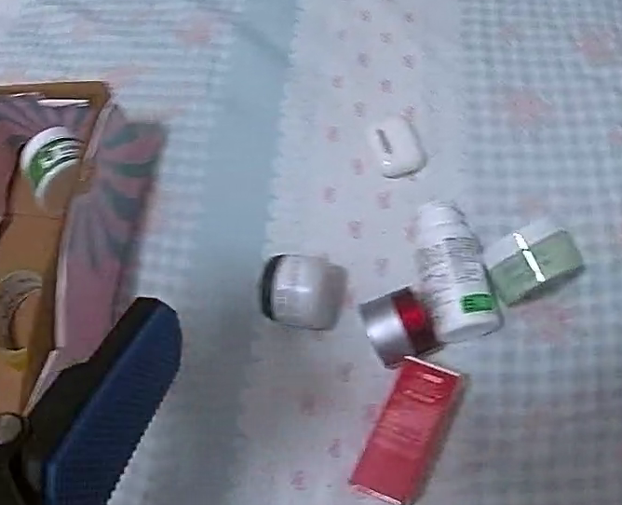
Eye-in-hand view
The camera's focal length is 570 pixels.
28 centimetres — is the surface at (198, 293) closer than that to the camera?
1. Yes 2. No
2
